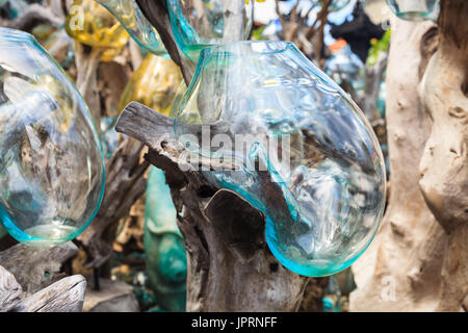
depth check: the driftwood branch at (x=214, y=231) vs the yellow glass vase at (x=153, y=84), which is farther yellow glass vase
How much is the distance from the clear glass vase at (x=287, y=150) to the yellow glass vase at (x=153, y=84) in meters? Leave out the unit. 0.492
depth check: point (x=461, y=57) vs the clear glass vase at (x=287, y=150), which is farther point (x=461, y=57)
